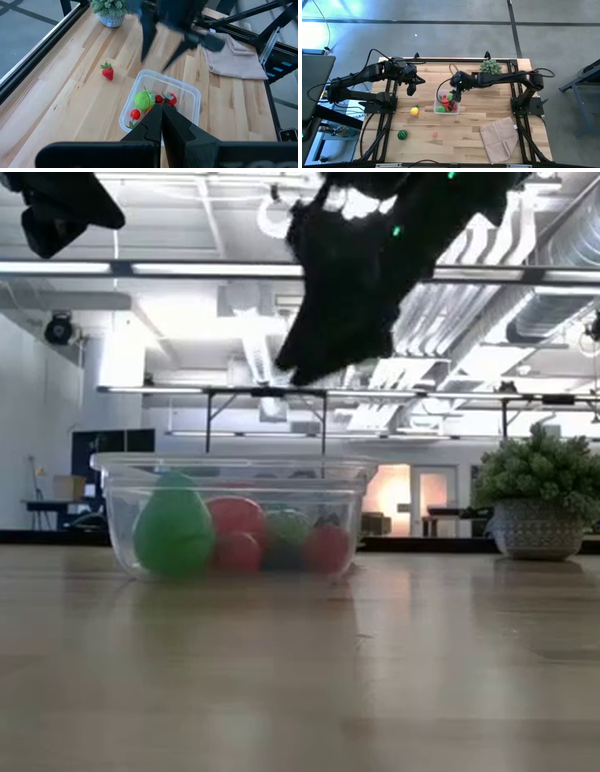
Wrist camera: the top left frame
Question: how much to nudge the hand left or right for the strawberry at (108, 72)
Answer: 13.0 centimetres to the left

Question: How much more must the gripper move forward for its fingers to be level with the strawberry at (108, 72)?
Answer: Approx. 32.0 centimetres

